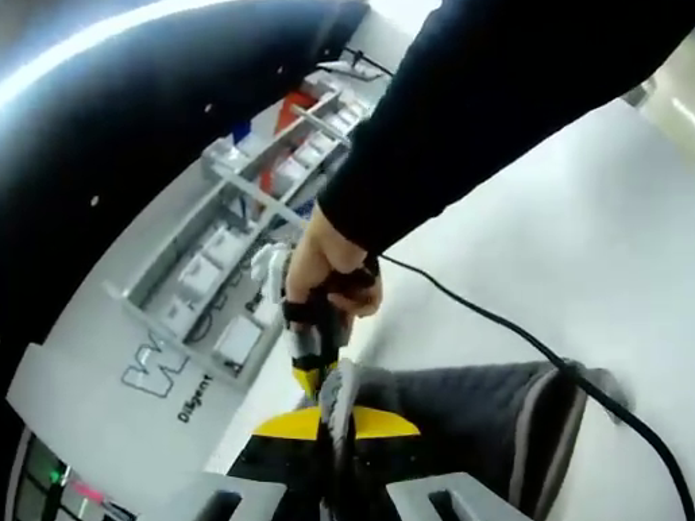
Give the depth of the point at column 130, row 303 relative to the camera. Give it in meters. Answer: The depth is 1.651 meters.
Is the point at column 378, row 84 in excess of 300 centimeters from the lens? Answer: yes
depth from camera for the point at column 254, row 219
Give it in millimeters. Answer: 3058 millimeters.
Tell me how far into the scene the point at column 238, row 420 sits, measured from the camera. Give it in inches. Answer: 30.7 inches.
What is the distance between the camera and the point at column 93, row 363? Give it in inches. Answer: About 67.9 inches from the camera.
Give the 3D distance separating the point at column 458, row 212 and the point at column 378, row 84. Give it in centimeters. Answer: About 537.5 centimeters, straight-line.
